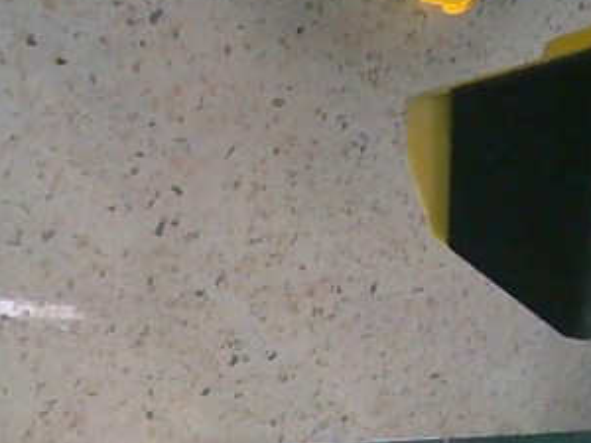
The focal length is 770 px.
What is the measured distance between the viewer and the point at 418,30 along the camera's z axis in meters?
0.241

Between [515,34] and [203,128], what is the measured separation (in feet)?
0.448

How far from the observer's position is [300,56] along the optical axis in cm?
21.1

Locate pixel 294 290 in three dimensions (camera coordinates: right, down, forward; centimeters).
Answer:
(-0.1, 2.2, 24.4)

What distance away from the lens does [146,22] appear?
6.85 inches

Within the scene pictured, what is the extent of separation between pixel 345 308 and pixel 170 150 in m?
0.101

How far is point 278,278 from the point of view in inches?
9.32

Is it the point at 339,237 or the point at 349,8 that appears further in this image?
the point at 339,237

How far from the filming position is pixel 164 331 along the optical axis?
0.694 feet

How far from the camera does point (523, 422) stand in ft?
1.343

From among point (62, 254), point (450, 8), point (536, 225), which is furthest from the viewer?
point (450, 8)

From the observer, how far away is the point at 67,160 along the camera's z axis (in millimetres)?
172

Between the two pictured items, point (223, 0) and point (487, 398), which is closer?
point (223, 0)

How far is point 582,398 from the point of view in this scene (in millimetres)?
456

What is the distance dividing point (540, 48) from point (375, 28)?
94mm

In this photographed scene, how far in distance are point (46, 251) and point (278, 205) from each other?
73 millimetres

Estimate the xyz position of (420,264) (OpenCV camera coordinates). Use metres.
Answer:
(0.046, 0.016, 0.289)

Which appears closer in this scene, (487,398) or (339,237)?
(339,237)

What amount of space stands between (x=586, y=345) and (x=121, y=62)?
0.342 m

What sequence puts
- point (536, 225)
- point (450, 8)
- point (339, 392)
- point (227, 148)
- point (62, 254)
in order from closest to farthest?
point (536, 225)
point (62, 254)
point (227, 148)
point (450, 8)
point (339, 392)

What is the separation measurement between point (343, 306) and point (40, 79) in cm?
14.0

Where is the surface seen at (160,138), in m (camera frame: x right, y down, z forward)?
(-0.033, -0.020, 0.188)

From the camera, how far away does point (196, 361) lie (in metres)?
0.224
